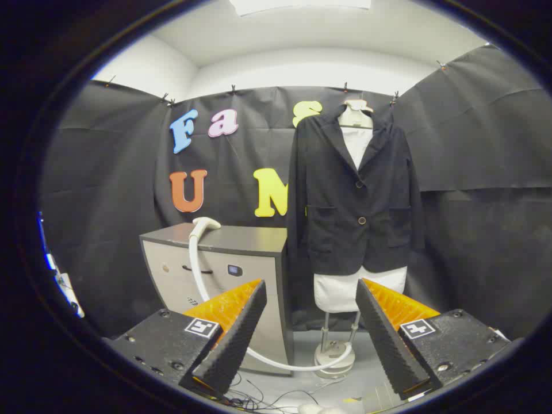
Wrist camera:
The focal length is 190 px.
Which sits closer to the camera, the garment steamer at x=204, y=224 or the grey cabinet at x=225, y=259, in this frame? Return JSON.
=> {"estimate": "grey cabinet"}
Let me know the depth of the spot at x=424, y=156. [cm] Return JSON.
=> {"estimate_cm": 67.9}
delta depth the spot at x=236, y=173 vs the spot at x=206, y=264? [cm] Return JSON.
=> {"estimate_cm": 60.8}
